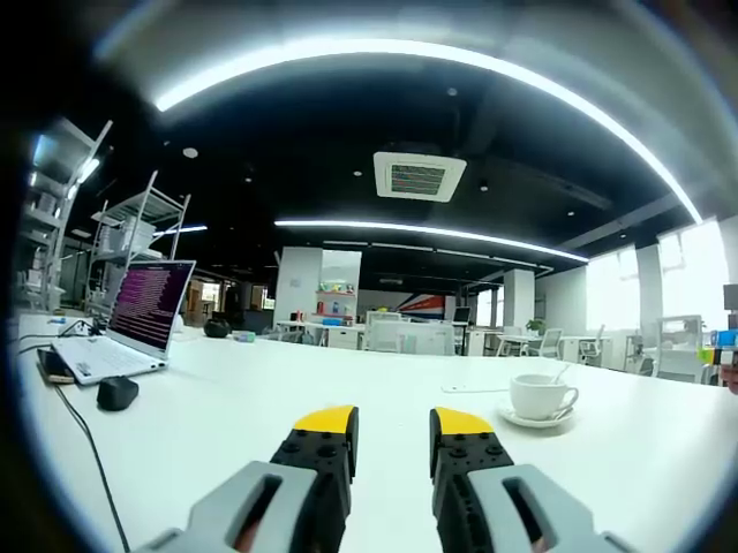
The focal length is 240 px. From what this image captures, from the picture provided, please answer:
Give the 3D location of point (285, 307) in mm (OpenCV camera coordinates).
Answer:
(-2224, 177, 5001)

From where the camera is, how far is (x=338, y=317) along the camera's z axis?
13.416ft

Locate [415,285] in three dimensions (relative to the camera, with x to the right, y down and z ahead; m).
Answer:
(0.623, -0.301, 5.300)

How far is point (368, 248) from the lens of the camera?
207.19 inches

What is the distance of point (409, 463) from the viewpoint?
0.738ft

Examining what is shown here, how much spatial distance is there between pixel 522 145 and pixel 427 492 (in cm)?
271.7

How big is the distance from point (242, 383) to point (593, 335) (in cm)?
611.0

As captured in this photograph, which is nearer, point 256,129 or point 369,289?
point 256,129

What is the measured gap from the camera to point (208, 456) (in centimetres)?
15.7

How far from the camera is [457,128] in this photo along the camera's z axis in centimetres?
178.7

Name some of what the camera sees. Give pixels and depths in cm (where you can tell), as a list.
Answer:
- black mouse (117,395)
- open laptop (133,323)
- white ceramic coffee cup (542,395): 29.0 cm
- long white table (231,415): 26.7 cm
- thin spoon handle (562,372)

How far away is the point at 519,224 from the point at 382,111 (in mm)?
2932

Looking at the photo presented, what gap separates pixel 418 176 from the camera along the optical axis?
242.6cm

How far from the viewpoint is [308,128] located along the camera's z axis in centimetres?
185.8

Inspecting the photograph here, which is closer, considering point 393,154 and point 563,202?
point 393,154

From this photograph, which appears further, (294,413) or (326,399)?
(326,399)

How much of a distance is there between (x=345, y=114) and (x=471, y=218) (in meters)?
2.56

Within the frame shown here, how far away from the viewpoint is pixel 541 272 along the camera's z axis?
18.484 ft
